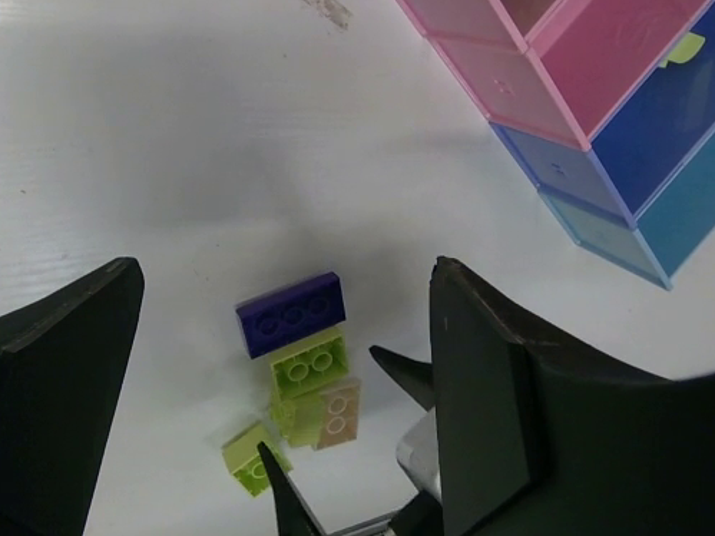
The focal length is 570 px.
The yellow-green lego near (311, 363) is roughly 4.7 cm across.
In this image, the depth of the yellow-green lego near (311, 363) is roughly 33.5 cm.
